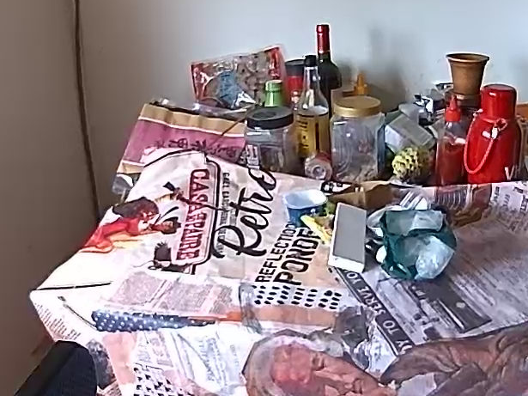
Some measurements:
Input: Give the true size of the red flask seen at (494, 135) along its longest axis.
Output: 171 millimetres
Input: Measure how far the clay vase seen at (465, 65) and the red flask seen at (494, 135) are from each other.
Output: 161 millimetres
